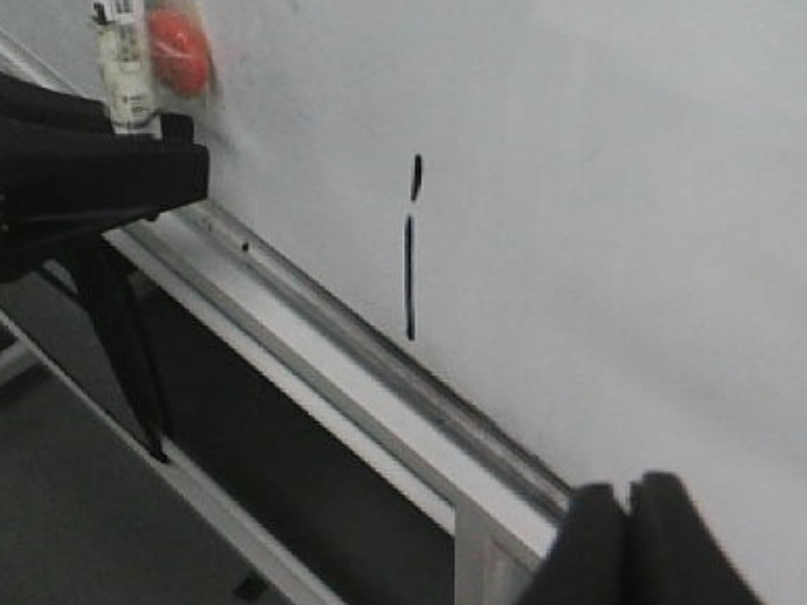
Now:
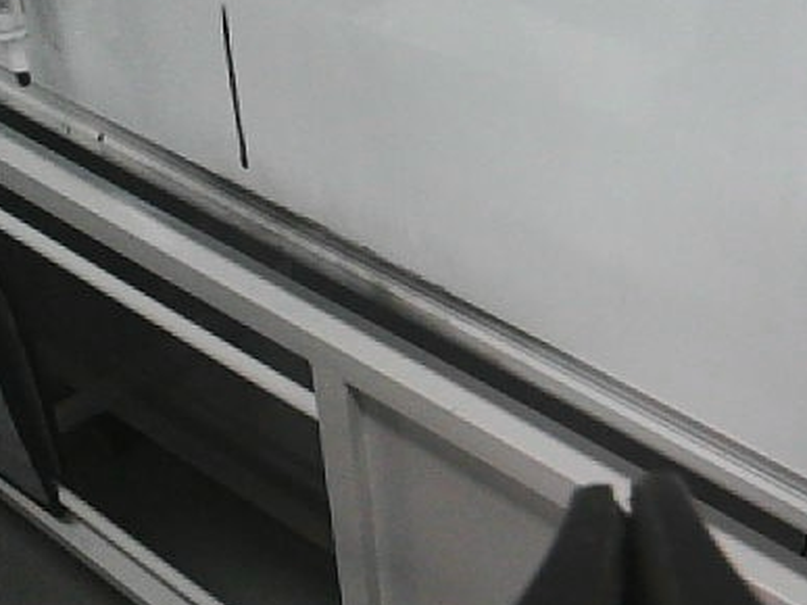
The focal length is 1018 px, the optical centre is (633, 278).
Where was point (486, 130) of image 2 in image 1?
[705, 436]
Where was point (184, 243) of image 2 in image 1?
[329, 360]
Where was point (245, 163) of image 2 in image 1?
[410, 336]
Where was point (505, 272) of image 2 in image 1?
hidden
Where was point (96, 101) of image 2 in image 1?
[247, 220]
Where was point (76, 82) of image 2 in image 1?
[225, 196]
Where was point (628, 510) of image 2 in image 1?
on the gripper
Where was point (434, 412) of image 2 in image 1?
out of view
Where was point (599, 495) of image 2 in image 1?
on the gripper
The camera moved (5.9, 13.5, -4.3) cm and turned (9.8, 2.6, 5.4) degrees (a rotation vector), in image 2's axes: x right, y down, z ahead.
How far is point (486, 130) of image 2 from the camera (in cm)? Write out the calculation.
Match in image 1: (705, 436)
Lens distortion: small
Corrected for the turn = (705, 436) rotated by (-9.8, -2.6, -5.4) degrees = (684, 614)
Parallax in y = 614 − 130 = 484 px
Pixels from centre = 614 − 278 = 336 px
Depth = (focal length × move down − pixels from centre × move ahead) ÷ parallax = (1018 × 13.5 − 336 × (-4.3)) ÷ 484 = (13743 − (-1444.8)) ÷ 484 = 15187.8 ÷ 484 = 31.4 cm
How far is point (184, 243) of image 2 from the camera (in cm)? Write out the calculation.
Match in image 1: (329, 360)
Lens distortion: small
Corrected for the turn = (329, 360) rotated by (-9.8, -2.6, -5.4) degrees = (285, 574)
Parallax in y = 574 − 243 = 331 px
Pixels from centre = 574 − 278 = 296 px
Depth = (focal length × move down − pixels from centre × move ahead) ÷ parallax = (1018 × 13.5 − 296 × (-4.3)) ÷ 331 = (13743 − (-1272.8)) ÷ 331 = 15015.8 ÷ 331 = 45.4 cm
